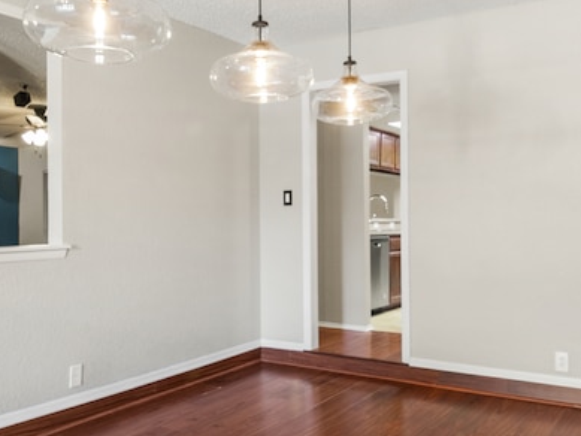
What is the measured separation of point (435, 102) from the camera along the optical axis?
13.7ft

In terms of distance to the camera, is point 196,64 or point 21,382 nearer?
point 21,382

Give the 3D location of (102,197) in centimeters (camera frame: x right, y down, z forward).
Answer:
(-120, -13, 361)

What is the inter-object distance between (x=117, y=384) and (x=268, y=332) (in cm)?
158

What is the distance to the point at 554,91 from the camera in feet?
12.4

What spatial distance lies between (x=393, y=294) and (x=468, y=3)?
378cm

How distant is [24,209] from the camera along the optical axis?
29.5 ft

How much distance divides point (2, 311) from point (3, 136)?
6795 mm

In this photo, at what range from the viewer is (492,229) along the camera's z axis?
13.1 feet

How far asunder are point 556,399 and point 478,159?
65.6 inches

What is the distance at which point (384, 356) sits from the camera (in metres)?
4.47

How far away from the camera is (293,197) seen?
15.9ft

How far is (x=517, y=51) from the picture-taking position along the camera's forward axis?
3.91m

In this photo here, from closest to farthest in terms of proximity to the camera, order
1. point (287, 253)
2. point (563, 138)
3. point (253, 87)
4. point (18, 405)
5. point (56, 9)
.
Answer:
point (56, 9) → point (253, 87) → point (18, 405) → point (563, 138) → point (287, 253)

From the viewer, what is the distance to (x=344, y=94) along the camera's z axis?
286 centimetres

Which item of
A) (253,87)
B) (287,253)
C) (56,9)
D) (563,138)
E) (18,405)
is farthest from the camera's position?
(287,253)

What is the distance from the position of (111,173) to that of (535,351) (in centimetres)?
303

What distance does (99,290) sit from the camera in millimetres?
3581

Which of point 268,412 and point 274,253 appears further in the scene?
point 274,253

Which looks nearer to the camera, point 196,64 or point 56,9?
point 56,9

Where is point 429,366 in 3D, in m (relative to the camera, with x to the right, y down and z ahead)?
(1.01, 1.08, 4.18)

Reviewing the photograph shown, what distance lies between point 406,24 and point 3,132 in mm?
6964

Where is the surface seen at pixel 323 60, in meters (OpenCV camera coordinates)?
(0.27, -1.29, 4.67)
